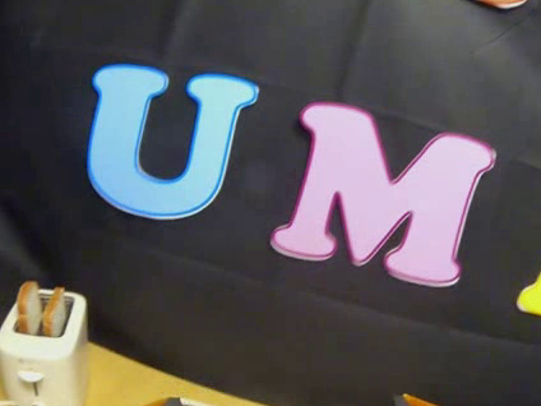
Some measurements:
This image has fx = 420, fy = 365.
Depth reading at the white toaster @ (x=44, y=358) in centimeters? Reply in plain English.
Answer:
Looks like 46.9 cm.
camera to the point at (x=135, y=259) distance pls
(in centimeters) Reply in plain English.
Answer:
It's 79.3 cm away.
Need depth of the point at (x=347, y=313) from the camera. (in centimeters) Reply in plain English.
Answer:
Around 73.4 cm.
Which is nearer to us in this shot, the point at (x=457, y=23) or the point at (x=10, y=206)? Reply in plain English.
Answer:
It's the point at (x=457, y=23).
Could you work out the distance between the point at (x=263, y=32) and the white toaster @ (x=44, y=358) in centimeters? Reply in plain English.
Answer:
Somewhere around 70.7 cm.
